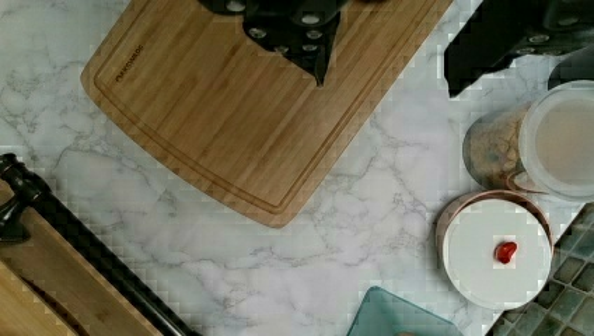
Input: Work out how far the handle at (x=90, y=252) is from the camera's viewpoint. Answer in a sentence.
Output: It's 41.6 cm away.
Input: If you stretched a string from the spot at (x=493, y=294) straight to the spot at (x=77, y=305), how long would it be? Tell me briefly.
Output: Roughly 42.2 cm in a straight line.
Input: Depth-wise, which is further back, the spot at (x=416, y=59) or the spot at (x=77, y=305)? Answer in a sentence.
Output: The spot at (x=416, y=59) is deeper.
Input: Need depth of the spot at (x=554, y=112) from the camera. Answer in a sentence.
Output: It's about 37.1 cm away.
